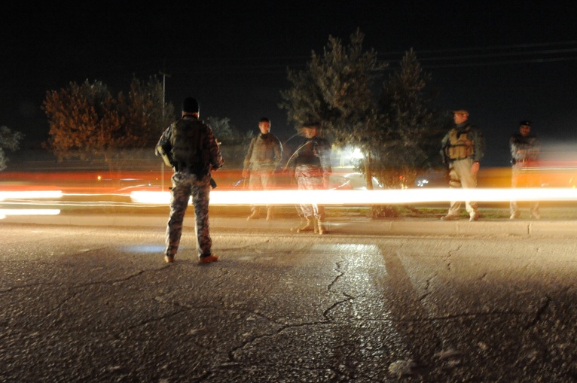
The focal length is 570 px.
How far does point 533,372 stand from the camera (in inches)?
119

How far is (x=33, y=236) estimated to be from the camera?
887 centimetres

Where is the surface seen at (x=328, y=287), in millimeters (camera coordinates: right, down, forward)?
(365, 861, 5107)

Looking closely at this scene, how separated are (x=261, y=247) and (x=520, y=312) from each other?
402 cm

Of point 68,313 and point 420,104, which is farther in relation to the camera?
point 420,104

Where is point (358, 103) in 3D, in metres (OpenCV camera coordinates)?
(1.76, -2.23, 14.21)

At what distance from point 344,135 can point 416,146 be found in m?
2.09

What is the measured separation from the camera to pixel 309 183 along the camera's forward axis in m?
8.69

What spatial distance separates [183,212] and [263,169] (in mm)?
4013

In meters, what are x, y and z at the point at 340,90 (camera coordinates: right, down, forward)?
(1.32, -2.53, 14.11)

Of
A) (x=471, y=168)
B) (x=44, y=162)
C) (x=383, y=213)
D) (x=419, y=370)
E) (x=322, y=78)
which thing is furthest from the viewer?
(x=44, y=162)

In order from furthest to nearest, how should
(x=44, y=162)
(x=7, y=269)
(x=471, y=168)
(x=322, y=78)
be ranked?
(x=44, y=162) > (x=322, y=78) > (x=471, y=168) > (x=7, y=269)

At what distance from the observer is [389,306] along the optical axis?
4.41 m

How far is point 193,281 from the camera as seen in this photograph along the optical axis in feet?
17.7

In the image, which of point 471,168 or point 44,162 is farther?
point 44,162

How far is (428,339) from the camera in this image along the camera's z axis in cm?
361

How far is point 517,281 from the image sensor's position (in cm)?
511

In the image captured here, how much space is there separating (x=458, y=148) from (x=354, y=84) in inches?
206

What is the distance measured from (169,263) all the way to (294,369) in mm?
3420

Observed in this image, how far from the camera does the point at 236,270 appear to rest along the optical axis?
5.90m

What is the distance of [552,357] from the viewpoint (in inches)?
127

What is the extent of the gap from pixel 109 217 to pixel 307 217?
4.22 metres

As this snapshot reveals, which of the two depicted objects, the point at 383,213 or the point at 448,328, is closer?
the point at 448,328
